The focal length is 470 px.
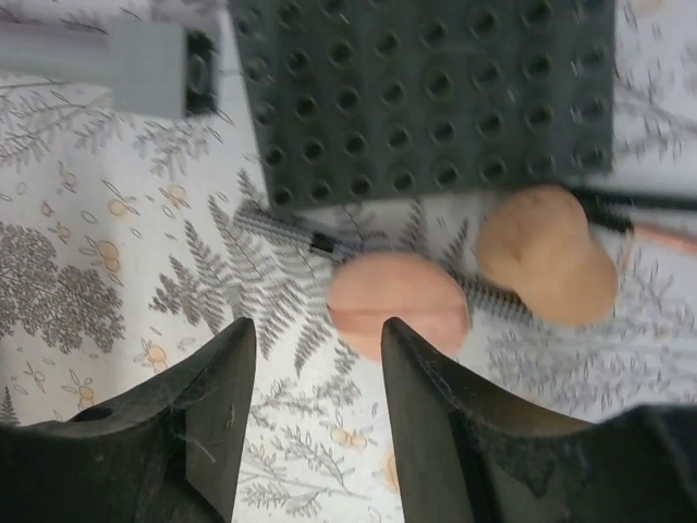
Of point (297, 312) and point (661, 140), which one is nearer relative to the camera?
point (661, 140)

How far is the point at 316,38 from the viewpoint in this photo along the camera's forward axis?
168mm

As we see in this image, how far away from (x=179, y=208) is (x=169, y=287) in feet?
0.137

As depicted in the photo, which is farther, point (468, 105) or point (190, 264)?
point (190, 264)

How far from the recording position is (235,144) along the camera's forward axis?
197 millimetres

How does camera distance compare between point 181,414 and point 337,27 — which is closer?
point 181,414

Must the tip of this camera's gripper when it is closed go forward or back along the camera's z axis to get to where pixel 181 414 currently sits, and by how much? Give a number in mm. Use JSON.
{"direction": "back", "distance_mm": 77}

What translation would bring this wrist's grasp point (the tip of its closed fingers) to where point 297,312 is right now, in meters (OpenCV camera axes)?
(-0.014, 0.004, 0.072)

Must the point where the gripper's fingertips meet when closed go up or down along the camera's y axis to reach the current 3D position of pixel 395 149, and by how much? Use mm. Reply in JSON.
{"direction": "up", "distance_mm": 61}

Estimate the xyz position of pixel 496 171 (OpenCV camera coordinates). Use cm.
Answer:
(5.3, -3.2, 17.3)

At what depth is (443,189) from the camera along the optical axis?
177 millimetres

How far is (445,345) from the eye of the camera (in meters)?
0.192

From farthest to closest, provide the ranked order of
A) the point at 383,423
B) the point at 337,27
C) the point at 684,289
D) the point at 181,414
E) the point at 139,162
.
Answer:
the point at 383,423 → the point at 139,162 → the point at 684,289 → the point at 337,27 → the point at 181,414

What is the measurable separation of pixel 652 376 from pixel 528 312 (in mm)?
58

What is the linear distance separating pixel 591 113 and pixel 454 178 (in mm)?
48

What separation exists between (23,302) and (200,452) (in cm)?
22.9

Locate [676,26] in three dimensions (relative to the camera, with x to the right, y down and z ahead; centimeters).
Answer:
(10.6, -7.6, 15.8)

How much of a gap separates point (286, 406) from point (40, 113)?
0.183 metres

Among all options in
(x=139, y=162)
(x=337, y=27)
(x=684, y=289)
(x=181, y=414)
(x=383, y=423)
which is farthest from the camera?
(x=383, y=423)

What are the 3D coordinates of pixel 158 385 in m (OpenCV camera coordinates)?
(-0.036, 0.024, 0.088)

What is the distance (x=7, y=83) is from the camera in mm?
205

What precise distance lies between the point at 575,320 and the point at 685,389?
0.242ft

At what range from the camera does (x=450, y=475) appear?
0.071m

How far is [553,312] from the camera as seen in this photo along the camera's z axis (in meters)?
0.170

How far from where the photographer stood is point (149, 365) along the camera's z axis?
0.248 m

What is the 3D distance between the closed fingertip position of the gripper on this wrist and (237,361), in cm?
3.7

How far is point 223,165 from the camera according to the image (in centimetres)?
20.1
